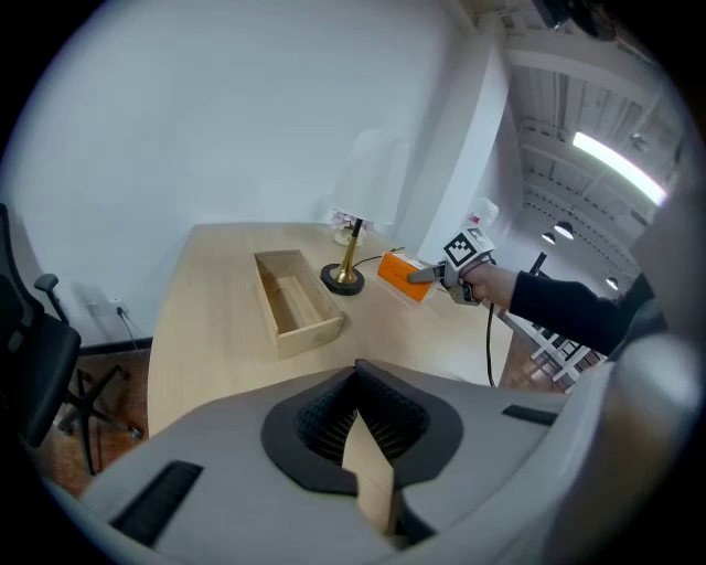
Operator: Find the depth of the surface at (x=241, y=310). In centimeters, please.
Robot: ~29.3 centimeters.
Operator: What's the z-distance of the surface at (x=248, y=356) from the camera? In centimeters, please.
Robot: ~22.9 centimeters.
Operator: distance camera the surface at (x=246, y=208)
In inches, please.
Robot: ~23.3 inches.
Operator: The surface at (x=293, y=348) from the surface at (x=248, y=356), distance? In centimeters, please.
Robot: ~7.8 centimeters.
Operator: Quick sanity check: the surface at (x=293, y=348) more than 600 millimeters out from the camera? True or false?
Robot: False.
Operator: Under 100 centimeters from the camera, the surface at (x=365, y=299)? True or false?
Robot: True.
